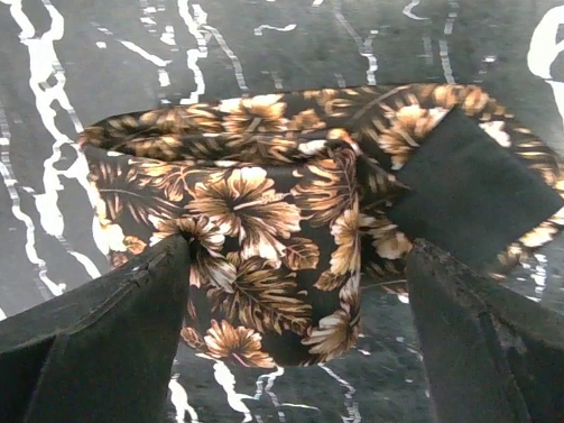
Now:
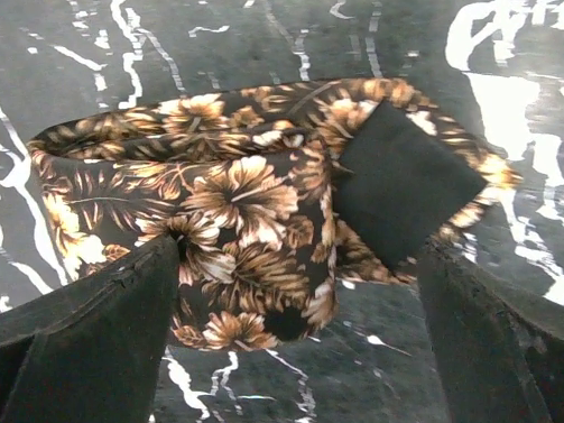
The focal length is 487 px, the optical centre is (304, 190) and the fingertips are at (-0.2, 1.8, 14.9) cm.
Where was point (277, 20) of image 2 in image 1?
[346, 20]
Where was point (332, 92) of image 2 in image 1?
[400, 98]
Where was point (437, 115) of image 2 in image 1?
[513, 125]
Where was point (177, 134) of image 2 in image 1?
[234, 134]
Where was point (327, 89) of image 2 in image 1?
[395, 94]
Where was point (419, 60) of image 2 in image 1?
[496, 65]
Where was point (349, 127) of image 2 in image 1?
[415, 135]
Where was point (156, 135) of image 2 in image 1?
[213, 133]
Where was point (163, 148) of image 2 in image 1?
[218, 147]
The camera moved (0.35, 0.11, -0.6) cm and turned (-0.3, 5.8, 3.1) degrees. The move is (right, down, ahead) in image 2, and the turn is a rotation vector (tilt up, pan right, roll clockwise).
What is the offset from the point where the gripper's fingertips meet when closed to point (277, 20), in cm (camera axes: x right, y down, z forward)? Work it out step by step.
In image 1: (346, 20)
Lens distortion: small
Corrected for the turn = (346, 20) rotated by (0.3, -5.8, -3.1) degrees = (287, 17)
Disparity in x = 287 − 277 = 10 px
Pixels from centre = 287 − 304 = -17 px
Depth = (focal length × move right − pixels from centre × move ahead) / disparity = (487 × 0.35 − (-17) × (-0.6)) / 10 = (170.45 − 10.2) / 10 = 160.25 / 10 = 16.0 cm
Right of the camera = (x − centre x) × depth / focal length = (277 − 304) × 16.0 / 487 = -0.9 cm
Down from the camera = (y − centre y) × depth / focal length = (20 − 190) × 16.0 / 487 = -5.6 cm
From the fingertips = (right, down, depth) − fingertips = (-0.9, -5.6, 16.0) − (-0.2, 1.8, 14.9) = (-0.7, -7.4, 1.1) cm
Is that point where the fingertips would close? no
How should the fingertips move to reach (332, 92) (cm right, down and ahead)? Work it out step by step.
In image 1: (400, 98)
Lens distortion: small
Corrected for the turn = (400, 98) rotated by (0.3, -5.8, -3.1) degrees = (345, 93)
Disparity in x = 345 − 332 = 13 px
Pixels from centre = 345 − 304 = 41 px
Depth = (focal length × move right − pixels from centre × move ahead) / disparity = (487 × 0.35 − 41 × (-0.6)) / 13 = (170.45 − (-24.6)) / 13 = 195.05 / 13 = 15.0 cm
Right of the camera = (x − centre x) × depth / focal length = (332 − 304) × 15.0 / 487 = 0.9 cm
Down from the camera = (y − centre y) × depth / focal length = (92 − 190) × 15.0 / 487 = -3.0 cm
From the fingertips = (right, down, depth) − fingertips = (0.9, -3.0, 15.0) − (-0.2, 1.8, 14.9) = (1.1, -4.8, 0.1) cm
Is that point where the fingertips would close? no
